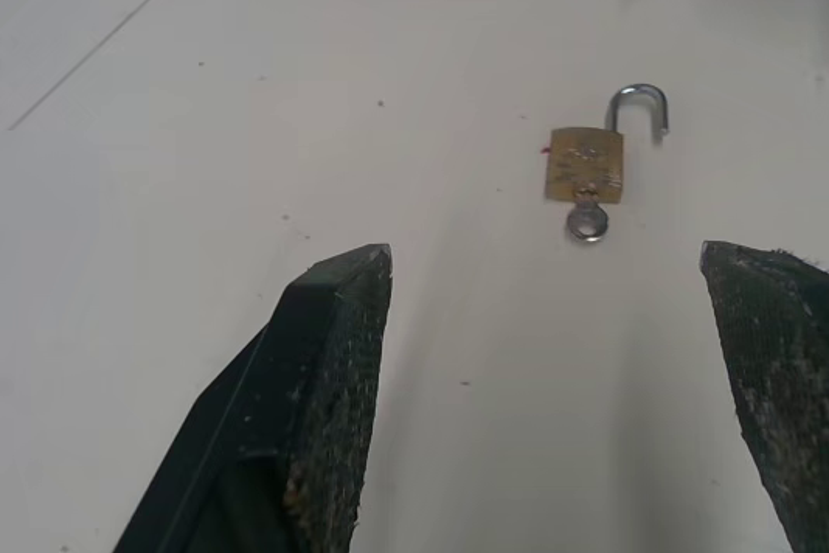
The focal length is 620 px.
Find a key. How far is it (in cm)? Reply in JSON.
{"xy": [584, 219], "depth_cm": 19.0}
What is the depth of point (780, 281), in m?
0.08
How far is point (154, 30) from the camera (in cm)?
28.7
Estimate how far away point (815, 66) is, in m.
0.22
